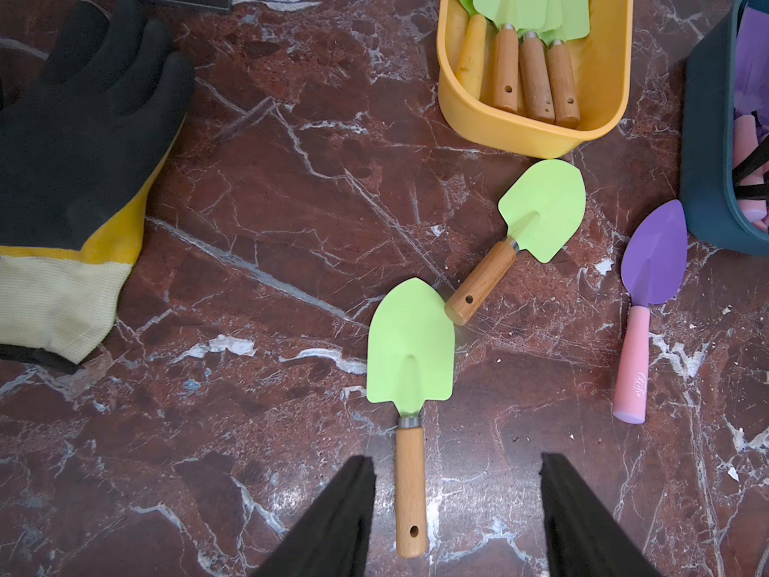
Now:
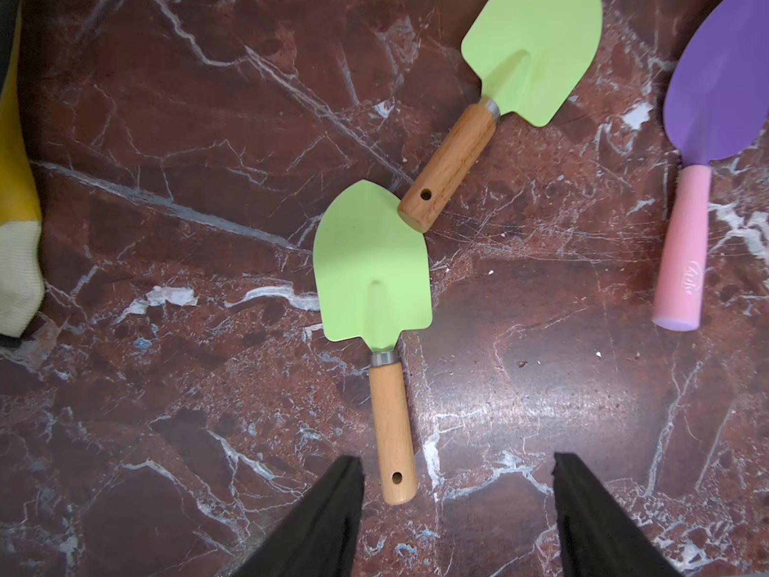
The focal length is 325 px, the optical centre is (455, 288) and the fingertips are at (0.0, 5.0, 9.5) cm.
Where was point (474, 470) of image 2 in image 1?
[467, 534]
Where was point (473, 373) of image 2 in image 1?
[477, 443]
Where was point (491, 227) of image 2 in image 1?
[502, 326]
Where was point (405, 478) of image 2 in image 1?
[420, 532]
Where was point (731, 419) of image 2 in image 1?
[664, 501]
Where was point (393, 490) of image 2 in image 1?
[410, 543]
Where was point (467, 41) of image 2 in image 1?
[503, 199]
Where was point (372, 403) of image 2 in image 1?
[397, 460]
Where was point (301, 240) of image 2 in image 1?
[357, 315]
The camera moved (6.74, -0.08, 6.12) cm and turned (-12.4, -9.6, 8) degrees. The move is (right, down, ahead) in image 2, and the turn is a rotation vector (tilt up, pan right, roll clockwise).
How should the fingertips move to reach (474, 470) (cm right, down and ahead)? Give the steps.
Match in image 1: (467, 534)
Lens distortion: small
Corrected for the turn = (467, 534) rotated by (12.4, 9.6, -8) degrees = (544, 435)
Parallax in x = 544 − 474 = 70 px
Pixels from centre = 544 − 455 = 89 px
Depth = (focal length × move right − pixels from centre × move ahead) / parallax = (325 × 6.74 − 89 × 6.12) / 70 = (2190.5 − 544.68) / 70 = 1645.82 / 70 = 23.5 cm
Right of the camera ≈ 1.4 cm
Down from the camera ≈ 12.4 cm
Offset = (right, down, depth) − fingertips = (1.4, 12.4, 23.5) − (0.0, 5.0, 9.5) = (1.4, 7.4, 14.0) cm
If I closed now, would that point be between the fingertips? no
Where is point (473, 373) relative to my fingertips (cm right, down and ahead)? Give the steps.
Match in image 1: (477, 443)
Lens distortion: small
Corrected for the turn = (477, 443) rotated by (12.4, 9.6, -8) degrees = (545, 359)
Parallax in x = 545 − 473 = 72 px
Pixels from centre = 545 − 455 = 90 px
Depth = (focal length × move right − pixels from centre × move ahead) / parallax = (325 × 6.74 − 90 × 6.12) / 72 = (2190.5 − 550.8) / 72 = 1639.7 / 72 = 22.8 cm
Right of the camera ≈ 1.3 cm
Down from the camera ≈ 5.6 cm
Offset = (right, down, depth) − fingertips = (1.3, 5.6, 22.8) − (0.0, 5.0, 9.5) = (1.3, 0.6, 13.3) cm
If I closed now, would that point be between the fingertips? no
